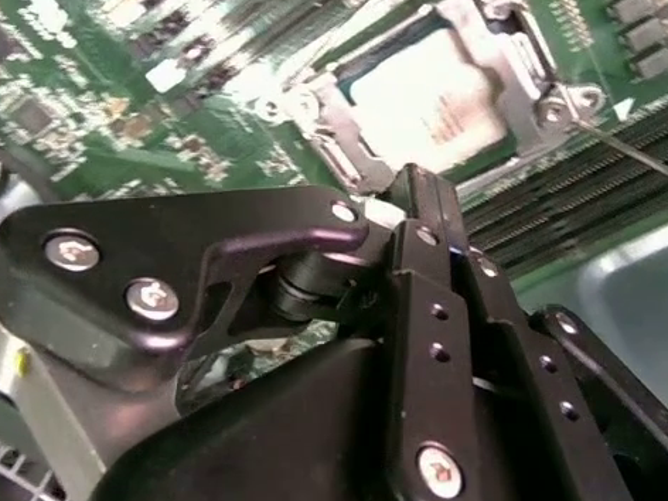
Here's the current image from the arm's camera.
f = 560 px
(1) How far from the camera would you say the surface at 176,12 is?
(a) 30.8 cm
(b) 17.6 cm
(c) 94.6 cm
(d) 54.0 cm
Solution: (b) 17.6 cm
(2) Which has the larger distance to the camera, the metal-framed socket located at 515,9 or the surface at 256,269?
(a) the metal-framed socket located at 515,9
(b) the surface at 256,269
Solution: (a) the metal-framed socket located at 515,9
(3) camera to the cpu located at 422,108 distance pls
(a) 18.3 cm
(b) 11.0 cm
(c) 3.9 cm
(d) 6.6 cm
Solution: (a) 18.3 cm
